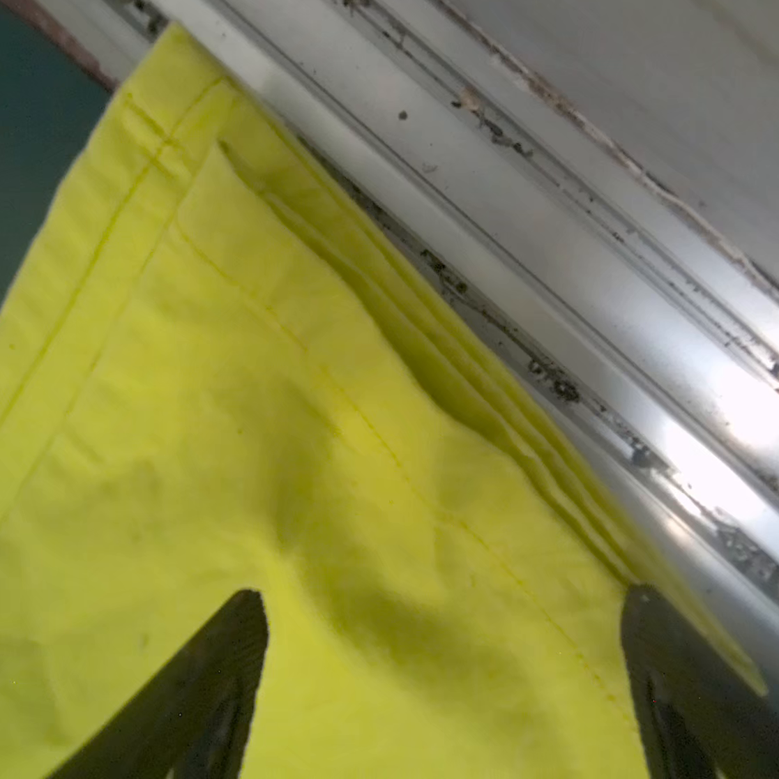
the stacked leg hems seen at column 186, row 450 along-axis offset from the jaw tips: 3.2 centimeters
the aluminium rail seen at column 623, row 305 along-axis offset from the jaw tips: 4.7 centimeters
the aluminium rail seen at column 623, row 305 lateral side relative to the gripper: Right
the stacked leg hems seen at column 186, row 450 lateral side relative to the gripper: Left
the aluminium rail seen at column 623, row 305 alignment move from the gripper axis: Right: 4.7 centimeters, then up: 4.6 centimeters
